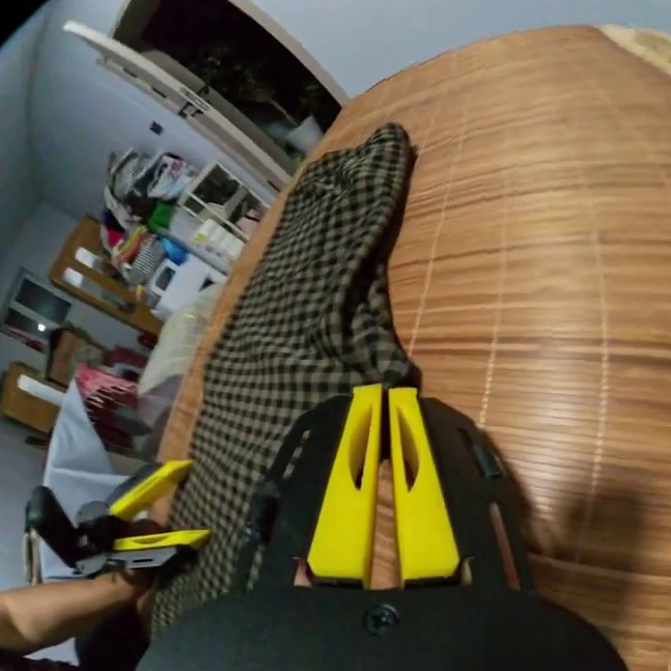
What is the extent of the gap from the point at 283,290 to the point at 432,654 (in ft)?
1.33

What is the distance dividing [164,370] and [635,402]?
1.20m

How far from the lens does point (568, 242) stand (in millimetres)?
178

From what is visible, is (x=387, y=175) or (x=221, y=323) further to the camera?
(x=221, y=323)

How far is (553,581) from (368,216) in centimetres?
36.7

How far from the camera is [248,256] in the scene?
0.65 meters

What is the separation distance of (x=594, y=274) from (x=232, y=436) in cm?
40.5

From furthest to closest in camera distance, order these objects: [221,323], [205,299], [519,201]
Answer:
[205,299]
[221,323]
[519,201]

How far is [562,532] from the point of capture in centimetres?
9.6

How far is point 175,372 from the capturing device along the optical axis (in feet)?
3.17

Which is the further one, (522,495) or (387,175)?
(387,175)

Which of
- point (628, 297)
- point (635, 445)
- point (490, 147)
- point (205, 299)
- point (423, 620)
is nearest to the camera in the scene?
point (423, 620)

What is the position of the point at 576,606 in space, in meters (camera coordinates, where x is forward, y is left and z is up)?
(0.067, -0.119, -0.132)

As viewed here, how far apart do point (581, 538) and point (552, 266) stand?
18.9cm

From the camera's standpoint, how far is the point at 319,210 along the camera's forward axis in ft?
1.36

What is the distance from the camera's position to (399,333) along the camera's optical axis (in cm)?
24.6

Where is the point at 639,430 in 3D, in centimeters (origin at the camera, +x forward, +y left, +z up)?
(9.3, -16.3, -4.2)

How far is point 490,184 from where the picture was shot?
267 millimetres

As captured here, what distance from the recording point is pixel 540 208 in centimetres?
21.0

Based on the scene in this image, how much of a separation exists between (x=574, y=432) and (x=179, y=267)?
3.19 metres

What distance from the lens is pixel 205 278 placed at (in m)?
2.90

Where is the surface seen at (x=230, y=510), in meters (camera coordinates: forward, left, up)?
(0.280, 0.127, -0.189)

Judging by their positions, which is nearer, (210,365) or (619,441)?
(619,441)
